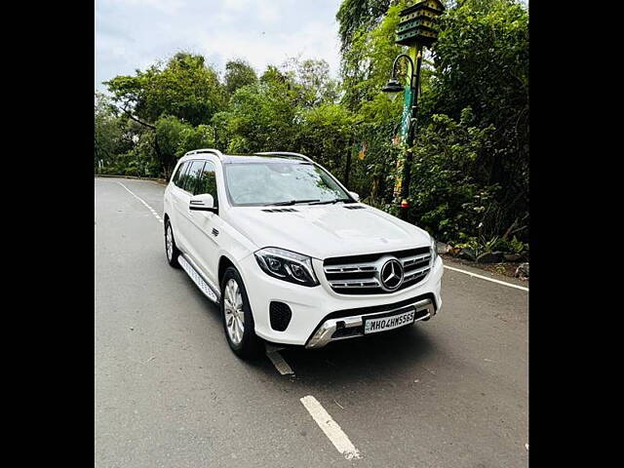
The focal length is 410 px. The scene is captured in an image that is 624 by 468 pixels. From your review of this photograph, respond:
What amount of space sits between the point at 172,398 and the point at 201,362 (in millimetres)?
529

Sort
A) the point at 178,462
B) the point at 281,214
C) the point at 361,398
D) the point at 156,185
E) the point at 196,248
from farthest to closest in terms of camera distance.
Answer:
1. the point at 156,185
2. the point at 196,248
3. the point at 281,214
4. the point at 361,398
5. the point at 178,462

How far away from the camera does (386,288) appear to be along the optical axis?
10.3 ft

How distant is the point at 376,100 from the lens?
11.0 m

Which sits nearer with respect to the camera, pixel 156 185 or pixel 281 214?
pixel 281 214

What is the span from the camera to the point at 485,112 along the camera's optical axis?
840 centimetres

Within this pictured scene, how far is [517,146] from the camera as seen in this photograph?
25.7 feet

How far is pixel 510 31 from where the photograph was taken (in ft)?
24.5

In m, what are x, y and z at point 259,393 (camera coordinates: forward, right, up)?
(3.04, -0.39, -1.18)

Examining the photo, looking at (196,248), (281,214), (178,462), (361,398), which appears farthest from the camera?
(196,248)

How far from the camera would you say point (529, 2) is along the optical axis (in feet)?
3.43

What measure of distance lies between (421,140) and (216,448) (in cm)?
714

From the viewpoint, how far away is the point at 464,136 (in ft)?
25.7

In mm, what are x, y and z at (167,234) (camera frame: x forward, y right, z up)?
(6676, -2345, -8)

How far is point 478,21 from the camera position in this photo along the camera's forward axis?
7719 millimetres

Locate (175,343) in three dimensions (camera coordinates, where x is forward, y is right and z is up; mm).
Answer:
(3842, -1268, -1023)

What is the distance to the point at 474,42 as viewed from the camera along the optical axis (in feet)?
25.4

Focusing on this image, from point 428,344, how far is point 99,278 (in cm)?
458

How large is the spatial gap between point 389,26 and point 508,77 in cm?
433

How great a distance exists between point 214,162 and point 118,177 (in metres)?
42.1

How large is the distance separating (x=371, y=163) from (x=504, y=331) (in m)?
7.73

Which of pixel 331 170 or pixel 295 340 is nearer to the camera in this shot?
pixel 295 340
